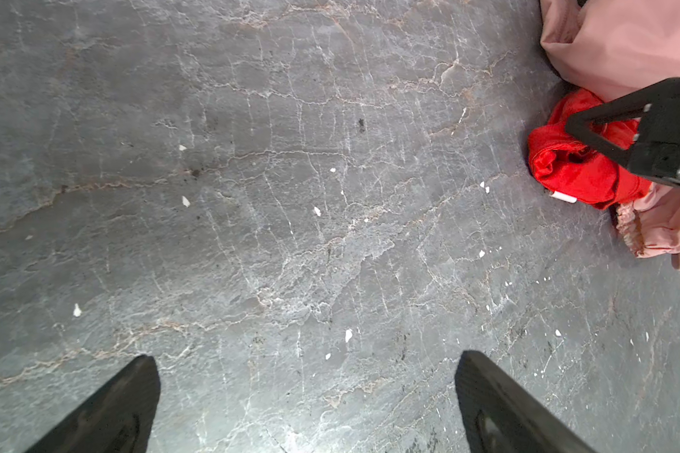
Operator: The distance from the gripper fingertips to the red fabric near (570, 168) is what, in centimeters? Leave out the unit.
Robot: 32.9
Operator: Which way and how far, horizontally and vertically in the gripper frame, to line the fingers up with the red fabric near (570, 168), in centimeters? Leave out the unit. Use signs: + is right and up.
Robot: (24.6, -3.0)
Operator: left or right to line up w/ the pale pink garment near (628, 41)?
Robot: right
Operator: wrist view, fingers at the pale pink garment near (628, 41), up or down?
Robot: up
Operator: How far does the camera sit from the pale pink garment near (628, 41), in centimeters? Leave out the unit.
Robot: 31.9
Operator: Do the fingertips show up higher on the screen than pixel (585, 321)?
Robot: no
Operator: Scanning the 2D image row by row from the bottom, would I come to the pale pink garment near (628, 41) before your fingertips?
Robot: no
